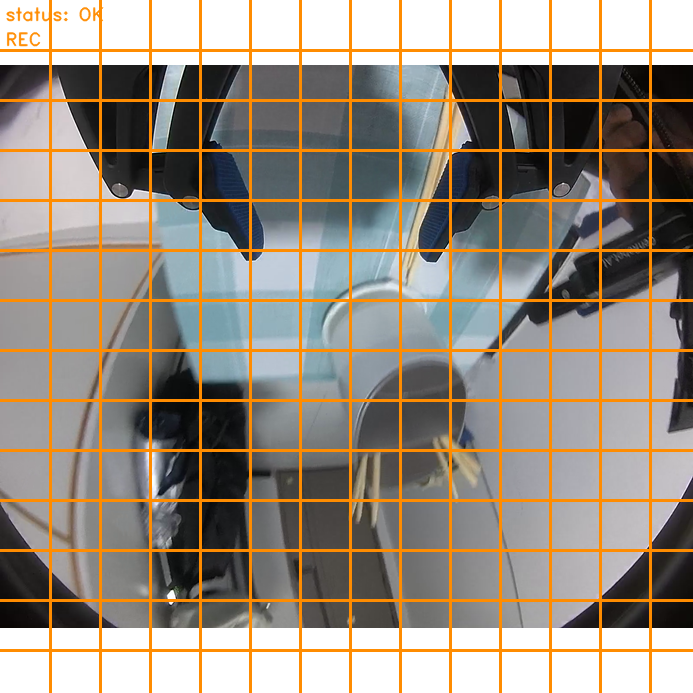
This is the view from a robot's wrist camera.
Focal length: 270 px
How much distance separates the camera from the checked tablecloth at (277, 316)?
approximately 27.0 centimetres
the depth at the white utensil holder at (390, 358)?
approximately 19.5 centimetres
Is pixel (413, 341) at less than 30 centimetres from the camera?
yes
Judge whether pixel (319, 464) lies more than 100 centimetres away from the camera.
yes
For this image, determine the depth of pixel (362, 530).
approximately 190.4 centimetres
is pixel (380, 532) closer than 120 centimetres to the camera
no
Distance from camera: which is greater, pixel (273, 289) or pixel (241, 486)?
pixel (241, 486)
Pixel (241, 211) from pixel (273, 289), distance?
approximately 16.0 centimetres
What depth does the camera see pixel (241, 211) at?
approximately 8.5 centimetres
